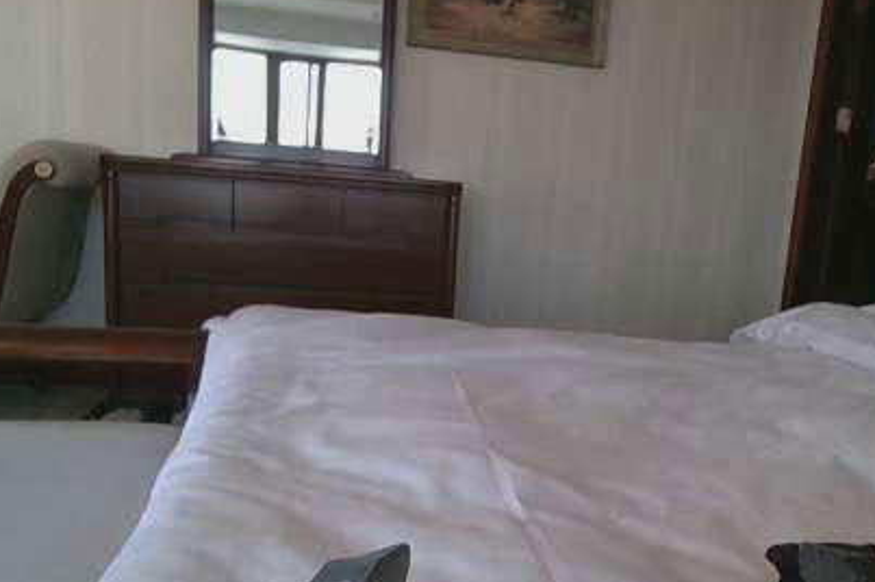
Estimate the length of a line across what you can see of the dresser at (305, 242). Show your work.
Actual size ≈ 110.7 cm
Edges: (107, 242), (454, 242)
Size in the image = 454 - 107 = 347 px
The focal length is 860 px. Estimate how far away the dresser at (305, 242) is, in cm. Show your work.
Distance from the camera = focal length * actual size / size in the image = 860 * 110.7 / 347 = 274.4 cm
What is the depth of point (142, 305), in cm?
275.5
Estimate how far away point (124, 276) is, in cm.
272.8
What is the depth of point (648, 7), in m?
3.442
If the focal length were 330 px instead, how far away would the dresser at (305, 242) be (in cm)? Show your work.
Distance from the camera = focal length * actual size / size in the image = 330 * 110.7 / 347 = 105.3 cm
